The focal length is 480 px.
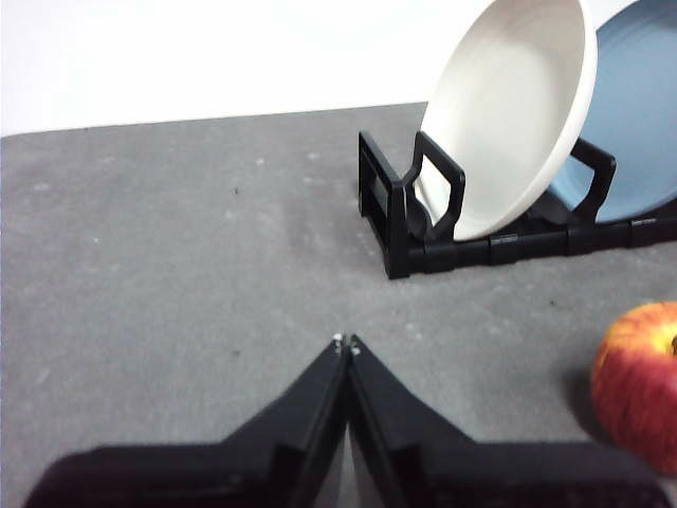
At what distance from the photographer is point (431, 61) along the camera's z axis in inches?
30.17

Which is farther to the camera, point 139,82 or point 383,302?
point 139,82

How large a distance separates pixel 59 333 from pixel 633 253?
431 millimetres

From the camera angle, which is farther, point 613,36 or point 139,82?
point 139,82

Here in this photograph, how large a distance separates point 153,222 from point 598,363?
379 mm

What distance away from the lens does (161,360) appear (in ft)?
0.975

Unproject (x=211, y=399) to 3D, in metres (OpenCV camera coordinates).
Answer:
(-0.076, 0.081, 0.271)

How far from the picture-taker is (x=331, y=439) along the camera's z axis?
99mm

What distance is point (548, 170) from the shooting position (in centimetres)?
31.6

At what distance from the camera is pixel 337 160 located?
1.887 ft

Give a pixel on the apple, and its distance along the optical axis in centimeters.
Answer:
(642, 384), 21.3 centimeters

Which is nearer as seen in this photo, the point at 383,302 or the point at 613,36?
the point at 383,302

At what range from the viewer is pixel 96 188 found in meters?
0.519

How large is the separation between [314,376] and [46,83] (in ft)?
2.438

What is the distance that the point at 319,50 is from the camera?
0.722 m

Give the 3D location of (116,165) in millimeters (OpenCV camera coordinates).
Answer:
(-274, -106, 575)

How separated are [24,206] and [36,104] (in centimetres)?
27.7

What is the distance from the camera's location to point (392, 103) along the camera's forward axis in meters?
0.788
